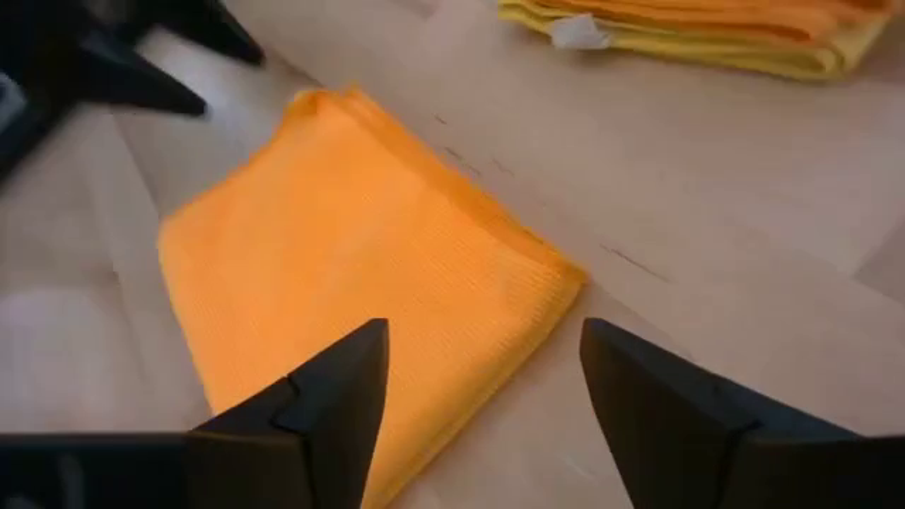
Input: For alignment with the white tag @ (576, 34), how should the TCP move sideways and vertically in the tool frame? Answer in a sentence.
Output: Relative to where the gripper currently aims, the white tag @ (576, 34) lies 4.3 cm to the right and 7.6 cm up.
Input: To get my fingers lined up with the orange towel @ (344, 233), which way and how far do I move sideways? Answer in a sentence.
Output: The horizontal offset in the image from the tool tip to the orange towel @ (344, 233) is 6.0 cm to the left.
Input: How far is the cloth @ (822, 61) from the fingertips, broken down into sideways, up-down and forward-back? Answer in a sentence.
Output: The end effector reaches the cloth @ (822, 61) with its fingertips after moving 11.2 cm to the right, 6.4 cm up and 6.9 cm forward.
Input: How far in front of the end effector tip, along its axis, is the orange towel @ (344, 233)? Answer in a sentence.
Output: Only counting the approach direction, the orange towel @ (344, 233) is forward of the fingertip plane by 10.5 cm.
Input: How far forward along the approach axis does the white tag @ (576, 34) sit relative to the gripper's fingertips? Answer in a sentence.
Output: Projected onto the approach axis, the distance from the fingertips to the white tag @ (576, 34) comes to 12.1 cm.
